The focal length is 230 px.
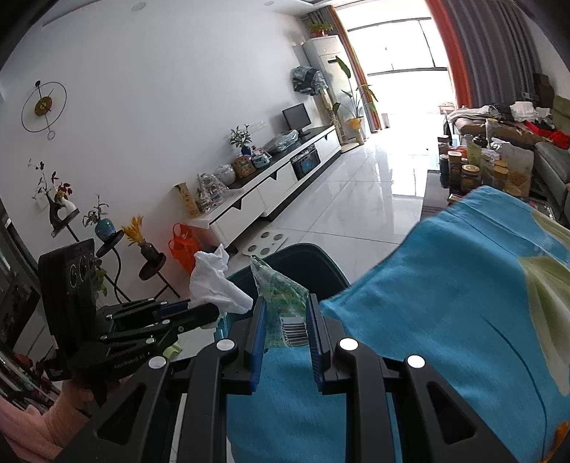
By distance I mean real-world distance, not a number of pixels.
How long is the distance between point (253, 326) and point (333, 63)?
349.5 cm

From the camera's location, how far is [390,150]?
241.3 centimetres

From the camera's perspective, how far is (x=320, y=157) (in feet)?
7.890

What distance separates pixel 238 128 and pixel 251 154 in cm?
29.7

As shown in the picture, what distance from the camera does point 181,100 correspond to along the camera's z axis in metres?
1.535

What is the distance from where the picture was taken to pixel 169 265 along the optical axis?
1.562m

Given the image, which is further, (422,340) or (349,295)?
(349,295)

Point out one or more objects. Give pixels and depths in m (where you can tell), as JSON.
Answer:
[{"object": "blue-covered table", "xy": [446, 288], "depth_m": 0.162}, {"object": "bin", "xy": [301, 262], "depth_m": 0.374}, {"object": "clear green-printed plastic wrapper", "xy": [280, 302]}]

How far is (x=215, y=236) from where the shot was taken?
1578 millimetres

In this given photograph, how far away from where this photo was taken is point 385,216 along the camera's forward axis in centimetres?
147.5

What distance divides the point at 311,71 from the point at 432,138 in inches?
73.11

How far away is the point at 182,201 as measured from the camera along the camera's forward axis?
1.655 m

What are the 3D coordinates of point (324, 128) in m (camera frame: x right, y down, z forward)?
(0.498, -1.298, 2.591)

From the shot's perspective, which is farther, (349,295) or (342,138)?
(342,138)

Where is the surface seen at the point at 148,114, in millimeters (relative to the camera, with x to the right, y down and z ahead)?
(-1072, -948, 1358)

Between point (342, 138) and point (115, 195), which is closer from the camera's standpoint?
point (115, 195)

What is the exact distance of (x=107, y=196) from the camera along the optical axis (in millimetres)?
1223

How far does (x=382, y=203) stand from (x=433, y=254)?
1560 millimetres
